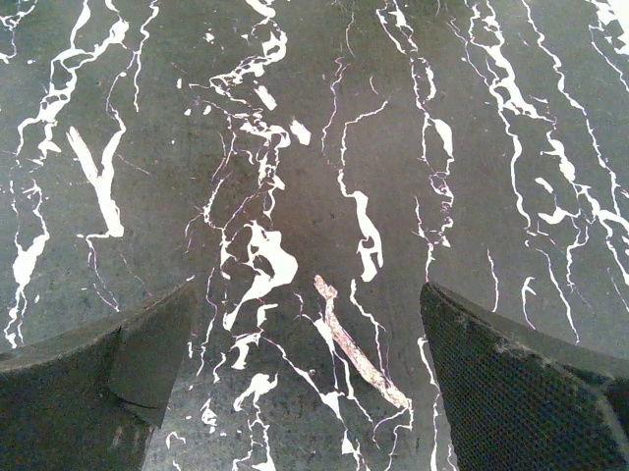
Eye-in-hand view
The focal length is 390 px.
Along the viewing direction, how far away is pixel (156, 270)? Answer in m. Around 0.198 meters.
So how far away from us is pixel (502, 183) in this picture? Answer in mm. About 224 millimeters from the camera.
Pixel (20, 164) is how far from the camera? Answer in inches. 8.6 inches or so.
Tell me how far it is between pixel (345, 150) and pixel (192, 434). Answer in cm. Close to 16.8 centimeters.
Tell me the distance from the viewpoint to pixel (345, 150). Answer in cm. The depth is 22.9 centimeters.
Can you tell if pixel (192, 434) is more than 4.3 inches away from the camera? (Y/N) Y.
